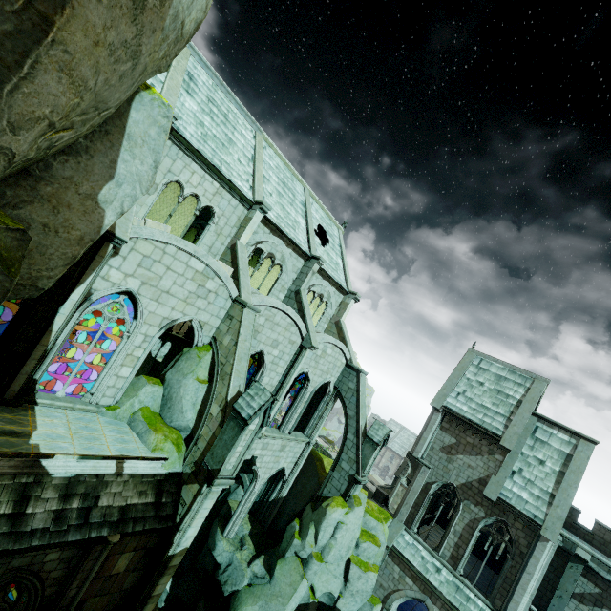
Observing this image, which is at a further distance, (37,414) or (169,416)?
(169,416)

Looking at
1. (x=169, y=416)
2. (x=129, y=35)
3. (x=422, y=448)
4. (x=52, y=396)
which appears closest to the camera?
(x=129, y=35)

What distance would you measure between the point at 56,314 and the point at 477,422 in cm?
2414

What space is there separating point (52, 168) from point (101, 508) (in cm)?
974

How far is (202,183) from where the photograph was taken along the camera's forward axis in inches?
595

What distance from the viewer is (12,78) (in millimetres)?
3814

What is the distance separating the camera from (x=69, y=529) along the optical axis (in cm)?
866

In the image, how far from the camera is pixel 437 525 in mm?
27953

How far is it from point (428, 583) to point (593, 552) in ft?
32.4

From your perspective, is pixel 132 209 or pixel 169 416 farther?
pixel 169 416

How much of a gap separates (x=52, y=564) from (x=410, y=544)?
67.3 feet

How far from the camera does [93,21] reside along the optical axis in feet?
13.9

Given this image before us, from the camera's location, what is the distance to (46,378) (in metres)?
22.1

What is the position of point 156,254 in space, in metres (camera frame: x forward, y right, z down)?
(11.52, -5.63, -1.93)

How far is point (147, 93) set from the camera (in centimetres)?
658

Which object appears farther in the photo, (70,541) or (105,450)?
(105,450)

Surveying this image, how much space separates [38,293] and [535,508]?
2570 cm

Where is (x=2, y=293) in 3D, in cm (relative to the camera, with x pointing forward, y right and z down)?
(449, -445, -18)

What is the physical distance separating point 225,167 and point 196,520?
15.8m

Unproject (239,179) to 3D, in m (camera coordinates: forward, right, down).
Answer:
(16.92, -3.68, -7.01)

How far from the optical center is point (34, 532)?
808 centimetres

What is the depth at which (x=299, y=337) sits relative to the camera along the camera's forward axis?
61.0 feet

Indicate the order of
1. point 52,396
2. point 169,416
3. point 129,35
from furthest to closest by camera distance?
1. point 169,416
2. point 52,396
3. point 129,35
